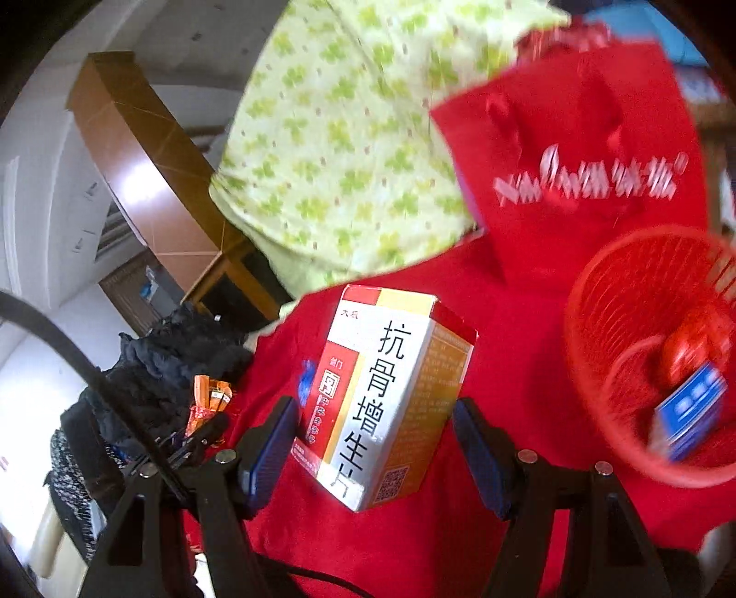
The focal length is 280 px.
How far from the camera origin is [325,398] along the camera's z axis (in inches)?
4.35

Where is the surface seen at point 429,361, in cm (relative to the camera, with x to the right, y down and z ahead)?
(1.9, 1.3, 9.7)

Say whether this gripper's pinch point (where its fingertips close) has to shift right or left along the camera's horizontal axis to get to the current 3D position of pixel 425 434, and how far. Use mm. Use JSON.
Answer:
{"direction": "right", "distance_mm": 20}

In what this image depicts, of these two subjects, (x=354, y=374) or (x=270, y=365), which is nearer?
(x=354, y=374)

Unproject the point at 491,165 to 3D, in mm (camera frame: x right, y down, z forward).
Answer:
(162, -218, 319)

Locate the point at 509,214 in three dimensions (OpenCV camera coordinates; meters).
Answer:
(0.200, -0.161, 0.357)

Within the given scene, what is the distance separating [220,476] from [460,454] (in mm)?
301

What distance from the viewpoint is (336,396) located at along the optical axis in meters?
0.11

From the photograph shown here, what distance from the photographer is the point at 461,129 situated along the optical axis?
30.7cm

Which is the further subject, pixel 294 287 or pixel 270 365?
pixel 294 287

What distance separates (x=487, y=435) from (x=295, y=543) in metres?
0.41

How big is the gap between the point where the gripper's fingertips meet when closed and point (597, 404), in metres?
0.15

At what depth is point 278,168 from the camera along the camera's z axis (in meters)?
1.01

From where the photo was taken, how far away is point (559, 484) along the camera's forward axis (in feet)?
0.20

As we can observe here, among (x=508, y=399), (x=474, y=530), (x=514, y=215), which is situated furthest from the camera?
(x=514, y=215)

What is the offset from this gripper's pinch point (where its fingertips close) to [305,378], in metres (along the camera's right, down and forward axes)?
(-0.138, 0.074, 0.427)

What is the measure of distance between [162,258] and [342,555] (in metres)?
1.47

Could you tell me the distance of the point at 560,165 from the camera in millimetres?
243

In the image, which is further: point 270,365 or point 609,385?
point 270,365

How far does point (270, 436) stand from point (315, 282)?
1185 millimetres

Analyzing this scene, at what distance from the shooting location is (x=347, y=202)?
1024 mm

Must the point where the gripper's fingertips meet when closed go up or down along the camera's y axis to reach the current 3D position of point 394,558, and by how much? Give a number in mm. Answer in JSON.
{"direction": "down", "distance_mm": 228}

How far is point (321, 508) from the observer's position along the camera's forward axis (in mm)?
358

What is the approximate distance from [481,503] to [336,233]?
0.99 metres

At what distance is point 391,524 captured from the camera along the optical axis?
0.28m

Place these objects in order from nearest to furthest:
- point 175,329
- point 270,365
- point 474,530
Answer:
point 474,530, point 270,365, point 175,329

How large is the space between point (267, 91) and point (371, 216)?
751mm
